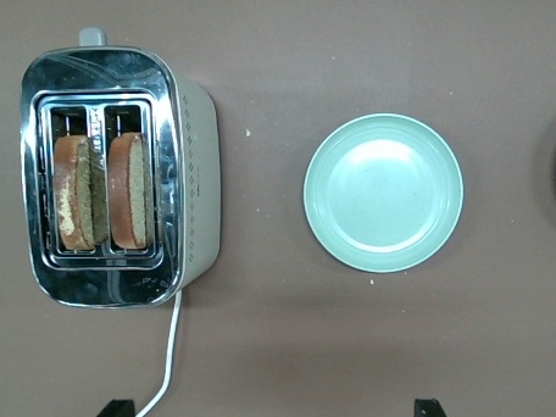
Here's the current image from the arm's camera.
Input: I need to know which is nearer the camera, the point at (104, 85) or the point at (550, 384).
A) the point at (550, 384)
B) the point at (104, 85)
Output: B
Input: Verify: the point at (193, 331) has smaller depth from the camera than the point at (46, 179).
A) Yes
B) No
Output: B
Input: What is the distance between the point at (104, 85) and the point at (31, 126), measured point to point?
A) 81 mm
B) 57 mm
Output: A
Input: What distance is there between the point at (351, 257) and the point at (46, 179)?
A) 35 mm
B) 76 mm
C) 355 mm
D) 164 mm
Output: C
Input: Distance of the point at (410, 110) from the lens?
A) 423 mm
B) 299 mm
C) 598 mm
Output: C
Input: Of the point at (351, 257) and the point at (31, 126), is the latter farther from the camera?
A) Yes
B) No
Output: B
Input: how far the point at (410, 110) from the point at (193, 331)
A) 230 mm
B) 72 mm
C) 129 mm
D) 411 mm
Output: D
